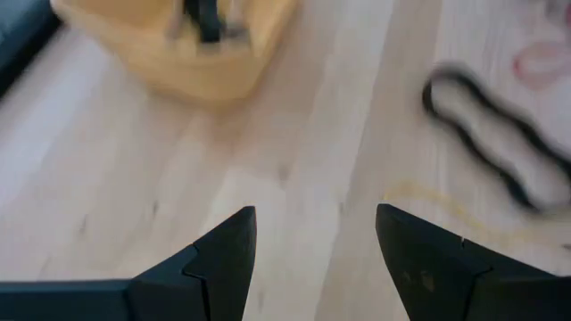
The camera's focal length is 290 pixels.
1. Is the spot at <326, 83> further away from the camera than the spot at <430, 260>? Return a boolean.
True
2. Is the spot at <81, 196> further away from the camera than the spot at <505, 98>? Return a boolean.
False
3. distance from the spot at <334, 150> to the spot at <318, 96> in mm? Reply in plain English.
Estimated: 51 millimeters.
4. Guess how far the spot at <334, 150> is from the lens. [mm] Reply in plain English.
It's about 231 millimeters away.
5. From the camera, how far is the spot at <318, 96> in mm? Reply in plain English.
I'd say 249 millimeters.
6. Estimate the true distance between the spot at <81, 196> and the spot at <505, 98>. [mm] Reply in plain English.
My estimate is 357 millimeters.
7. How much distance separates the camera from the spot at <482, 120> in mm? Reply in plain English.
243 millimeters from the camera.
